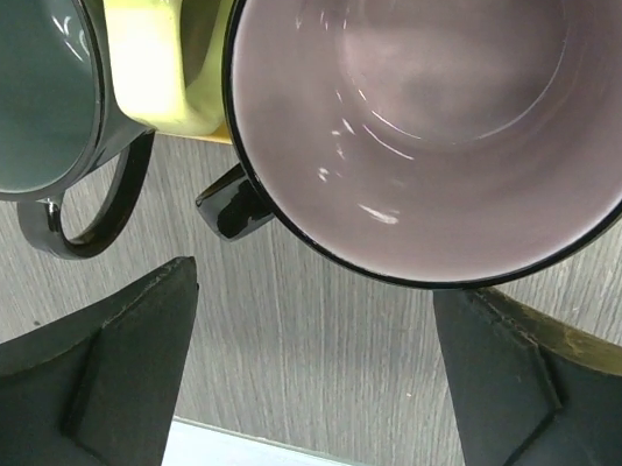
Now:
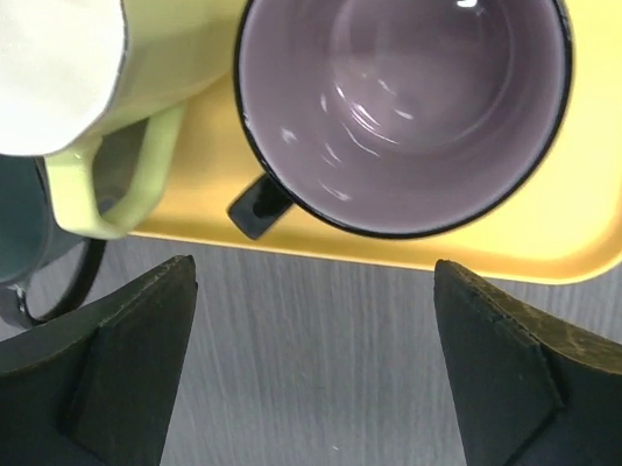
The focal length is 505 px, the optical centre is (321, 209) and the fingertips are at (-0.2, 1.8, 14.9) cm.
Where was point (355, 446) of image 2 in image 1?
[432, 394]
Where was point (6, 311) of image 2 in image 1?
[33, 230]
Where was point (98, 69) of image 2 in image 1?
out of view
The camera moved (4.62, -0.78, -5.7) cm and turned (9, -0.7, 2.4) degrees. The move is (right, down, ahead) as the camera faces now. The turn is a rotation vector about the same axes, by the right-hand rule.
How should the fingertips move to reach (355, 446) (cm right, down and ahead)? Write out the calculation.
Match in image 1: (432, 394)
Lens distortion: small
Without the rotation = (432, 394) rotated by (-9, 0.7, -2.4) degrees = (457, 486)
Disparity in x = 457 - 355 = 102 px
Pixels from centre = 457 - 321 = 136 px
Depth = (focal length × move right - pixels from centre × move ahead) / disparity = (505 × 4.62 - 136 × (-5.7)) / 102 = (2333.1 - (-775.2)) / 102 = 3108.3 / 102 = 30.5 cm
Right of the camera = (x - centre x) × depth / focal length = (355 - 321) × 30.5 / 505 = 2.1 cm
Down from the camera = (y - centre y) × depth / focal length = (446 - 209) × 30.5 / 505 = 14.3 cm
Offset = (right, down, depth) - fingertips = (2.1, 14.3, 30.5) - (-0.2, 1.8, 14.9) = (2.3, 12.5, 15.6) cm
Would closing now pinch that exact spot? no
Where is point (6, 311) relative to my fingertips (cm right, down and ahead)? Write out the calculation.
Match in image 1: (33, 230)
Lens distortion: small
Without the rotation = (33, 230) rotated by (-9, 0.7, -2.4) degrees = (38, 322)
Disparity in x = 38 - 6 = 32 px
Pixels from centre = 38 - 321 = -283 px
Depth = (focal length × move right - pixels from centre × move ahead) / disparity = (505 × 4.62 - (-283) × (-5.7)) / 32 = (2333.1 - 1613.1) / 32 = 720 / 32 = 22.5 cm
Right of the camera ≈ -14.2 cm
Down from the camera ≈ 4.6 cm
Offset = (right, down, depth) - fingertips = (-14.2, 4.6, 22.5) - (-0.2, 1.8, 14.9) = (-14.0, 2.8, 7.6) cm
Would closing now pinch that exact spot? no
